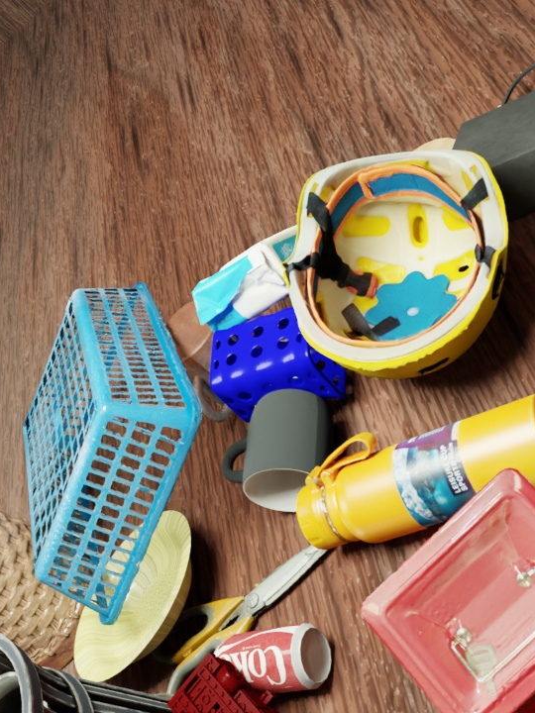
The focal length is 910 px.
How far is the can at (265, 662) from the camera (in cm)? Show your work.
Edges: (216, 656), (327, 639)
Physical size ≈ 9.7 cm
Apparent size = sqrt((327 - 216)^2 + (656 - 639)^2) = 112 px
Depth = focal length * physical size / apparent size = 910 * 9.7 / 112 = 78.8 cm
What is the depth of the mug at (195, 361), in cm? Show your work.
Edges: (181, 306), (227, 420)
Physical size ≈ 13.8 cm
Apparent size = sqrt((227 - 181)^2 + (420 - 306)^2) = 123 px
Depth = focal length * physical size / apparent size = 910 * 13.8 / 123 = 102.1 cm
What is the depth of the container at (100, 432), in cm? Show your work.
Edges: (148, 289), (42, 583)
Physical size ≈ 34.2 cm
Apparent size = sqrt((148 - 42)^2 + (583 - 289)^2) = 313 px
Depth = focal length * physical size / apparent size = 910 * 34.2 / 313 = 99.4 cm
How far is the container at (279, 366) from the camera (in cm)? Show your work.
Edges: (213, 392), (337, 364)
Physical size ≈ 13.0 cm
Apparent size = sqrt((337 - 213)^2 + (392 - 364)^2) = 127 px
Depth = focal length * physical size / apparent size = 910 * 13.0 / 127 = 93.1 cm
